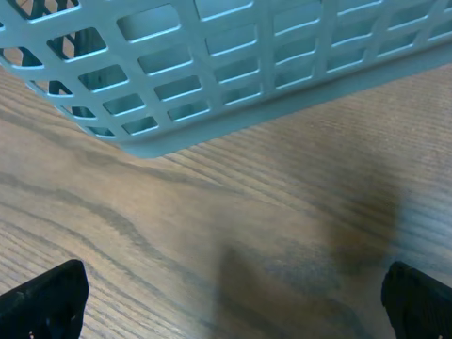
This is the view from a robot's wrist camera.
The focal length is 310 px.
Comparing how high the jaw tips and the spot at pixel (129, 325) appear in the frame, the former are higher.
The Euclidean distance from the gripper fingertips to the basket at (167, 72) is 0.114 metres.
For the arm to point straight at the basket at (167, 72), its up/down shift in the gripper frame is 0.048 metres up.
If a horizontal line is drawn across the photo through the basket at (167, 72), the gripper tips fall below it.
